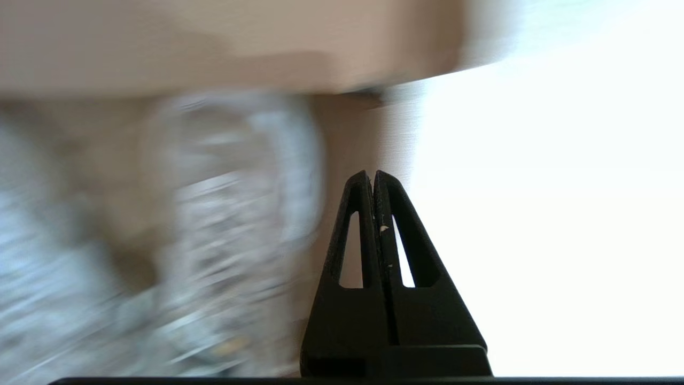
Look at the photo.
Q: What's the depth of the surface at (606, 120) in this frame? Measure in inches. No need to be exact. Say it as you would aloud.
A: Twelve inches
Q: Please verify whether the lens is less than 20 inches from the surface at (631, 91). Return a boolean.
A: True
